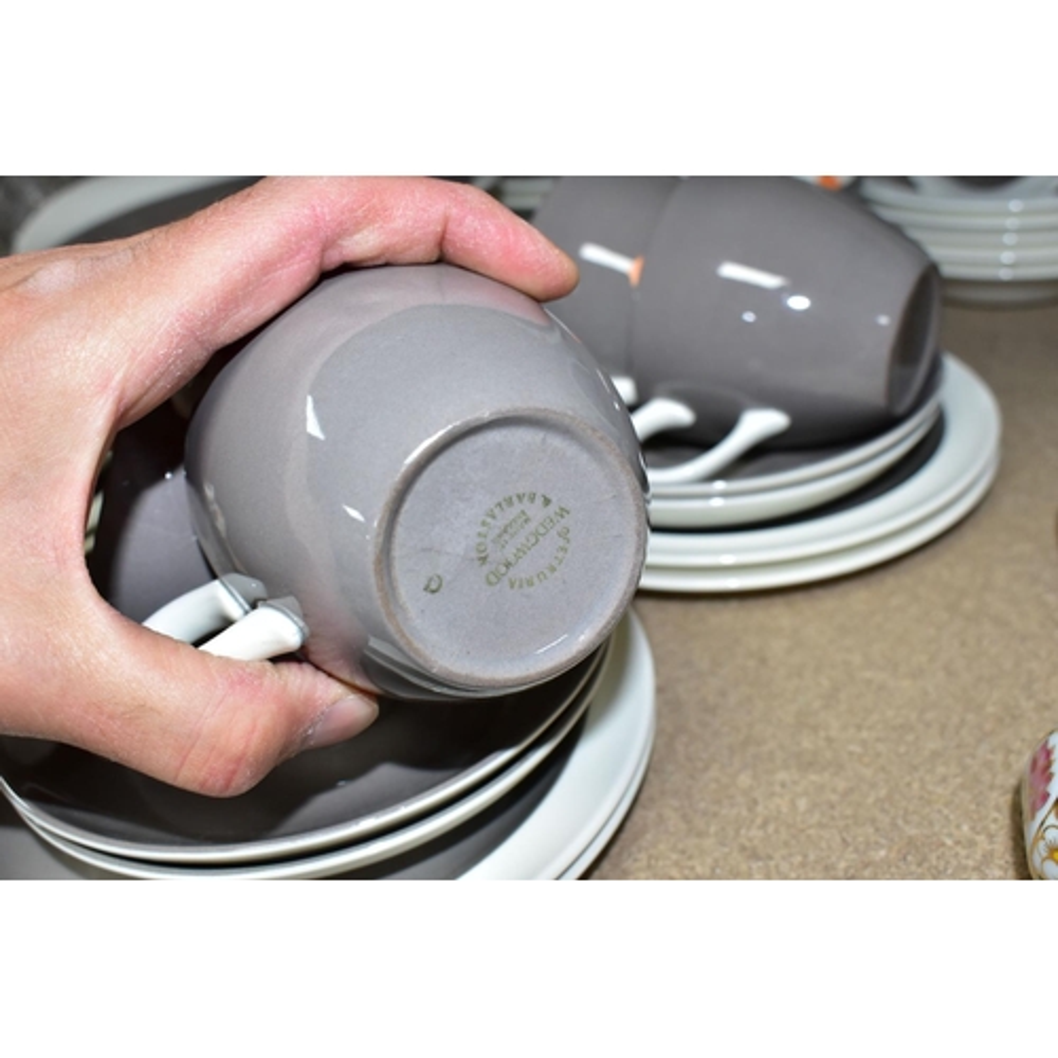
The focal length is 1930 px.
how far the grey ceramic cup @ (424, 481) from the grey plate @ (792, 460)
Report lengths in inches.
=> about 6.9 inches
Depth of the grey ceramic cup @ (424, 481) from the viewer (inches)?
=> about 13.1 inches
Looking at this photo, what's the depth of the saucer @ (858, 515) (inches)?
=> about 18.5 inches
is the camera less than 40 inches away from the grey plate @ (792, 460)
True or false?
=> true
